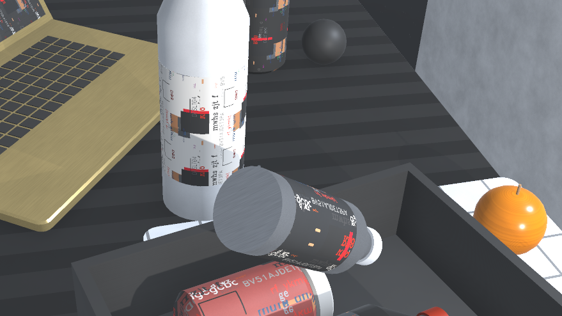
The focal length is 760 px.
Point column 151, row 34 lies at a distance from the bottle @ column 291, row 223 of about 0.60 metres.
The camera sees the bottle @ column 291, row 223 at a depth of 0.47 metres.
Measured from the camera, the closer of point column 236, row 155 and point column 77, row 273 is point column 77, row 273.
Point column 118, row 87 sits 0.87 metres from the camera.
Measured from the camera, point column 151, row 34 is 1.01 metres away.
